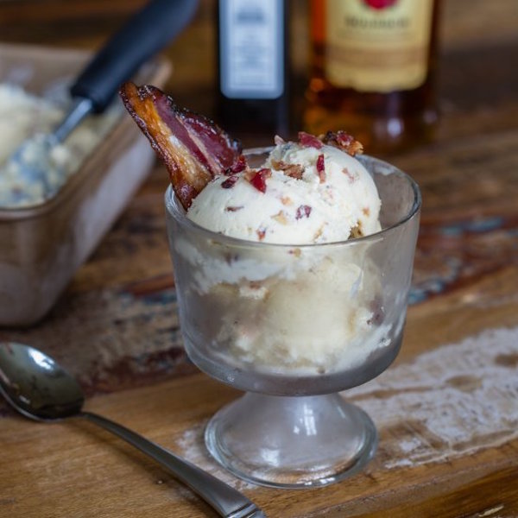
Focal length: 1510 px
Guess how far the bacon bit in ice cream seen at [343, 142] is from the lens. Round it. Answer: Approx. 53 centimeters.
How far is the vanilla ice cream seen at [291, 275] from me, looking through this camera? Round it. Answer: Approx. 49 centimeters.
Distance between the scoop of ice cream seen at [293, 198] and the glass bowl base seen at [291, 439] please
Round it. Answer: Approx. 10 centimeters.
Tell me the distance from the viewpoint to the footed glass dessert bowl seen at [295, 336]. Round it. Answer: Approx. 50 centimeters.
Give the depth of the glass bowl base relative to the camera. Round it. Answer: Approx. 55 centimeters.
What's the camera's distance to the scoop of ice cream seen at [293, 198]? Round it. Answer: Approx. 51 centimeters.
